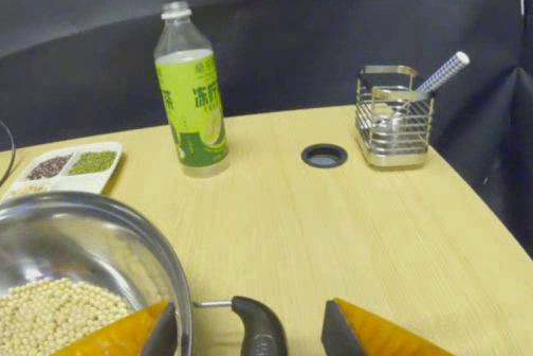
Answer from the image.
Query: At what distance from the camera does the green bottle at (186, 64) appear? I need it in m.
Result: The camera is 0.314 meters from the green bottle at (186, 64).
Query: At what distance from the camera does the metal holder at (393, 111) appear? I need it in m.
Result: The camera is 0.324 meters from the metal holder at (393, 111).
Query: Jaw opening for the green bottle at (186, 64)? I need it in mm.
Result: I'd say 58 millimeters.
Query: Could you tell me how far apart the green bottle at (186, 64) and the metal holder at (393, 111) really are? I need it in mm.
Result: 216 millimeters
